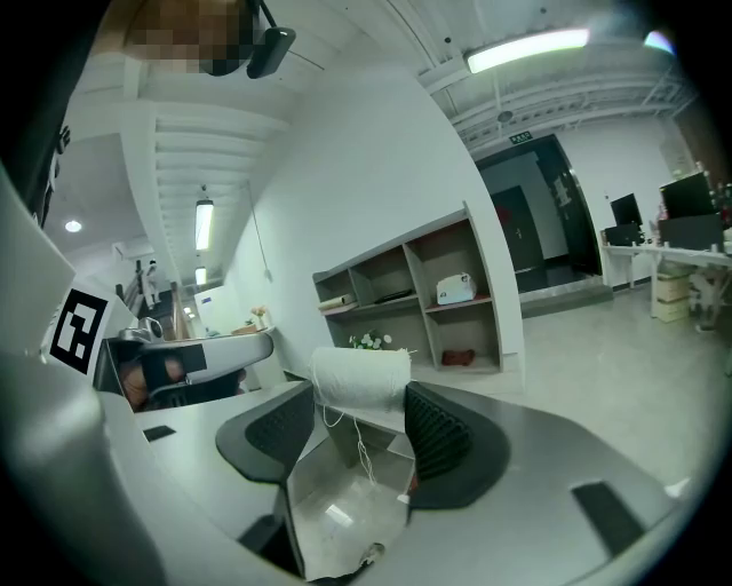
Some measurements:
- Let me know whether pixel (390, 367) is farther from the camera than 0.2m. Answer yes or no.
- No.
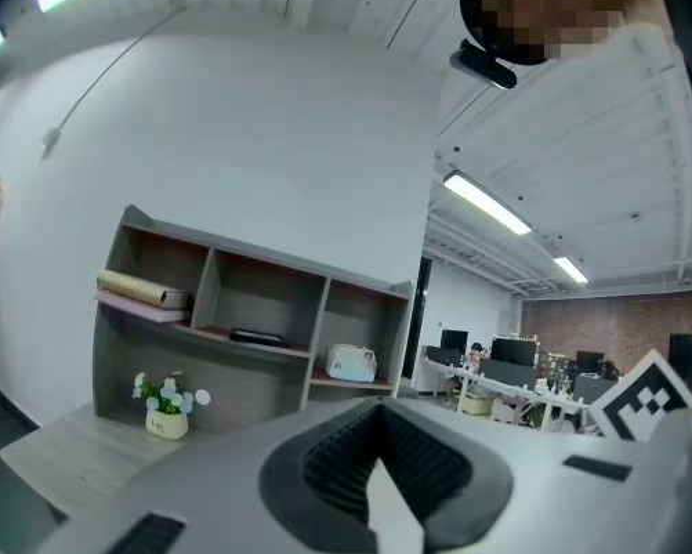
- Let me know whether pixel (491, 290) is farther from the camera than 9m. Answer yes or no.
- No.
